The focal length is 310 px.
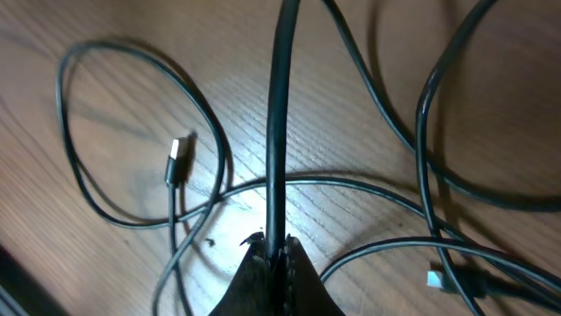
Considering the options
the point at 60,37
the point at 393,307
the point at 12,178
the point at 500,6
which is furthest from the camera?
the point at 12,178

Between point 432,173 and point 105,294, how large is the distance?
0.27m

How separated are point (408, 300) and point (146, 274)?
18.8 centimetres

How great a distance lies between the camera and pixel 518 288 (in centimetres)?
15.9

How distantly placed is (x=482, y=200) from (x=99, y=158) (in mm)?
255

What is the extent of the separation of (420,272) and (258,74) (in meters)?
0.15

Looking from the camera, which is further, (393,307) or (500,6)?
(393,307)

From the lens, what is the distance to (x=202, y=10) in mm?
187

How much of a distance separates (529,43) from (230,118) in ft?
0.51

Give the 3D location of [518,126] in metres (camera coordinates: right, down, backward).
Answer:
(0.113, -0.015, -0.148)

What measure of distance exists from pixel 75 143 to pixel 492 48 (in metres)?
0.28

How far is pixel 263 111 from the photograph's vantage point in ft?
0.61

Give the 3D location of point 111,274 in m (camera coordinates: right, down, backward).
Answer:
(-0.140, 0.097, -0.248)

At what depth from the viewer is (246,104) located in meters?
0.19

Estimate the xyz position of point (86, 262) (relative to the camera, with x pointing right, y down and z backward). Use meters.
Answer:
(-0.167, 0.090, -0.256)

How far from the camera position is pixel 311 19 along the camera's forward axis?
16.9cm

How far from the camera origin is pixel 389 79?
16.2cm

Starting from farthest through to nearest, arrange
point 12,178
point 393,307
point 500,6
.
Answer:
point 12,178 → point 393,307 → point 500,6

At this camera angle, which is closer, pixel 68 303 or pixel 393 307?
pixel 393 307

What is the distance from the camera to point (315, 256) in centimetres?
19.0

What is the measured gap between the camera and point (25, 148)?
0.847 ft

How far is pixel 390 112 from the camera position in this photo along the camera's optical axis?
164 millimetres
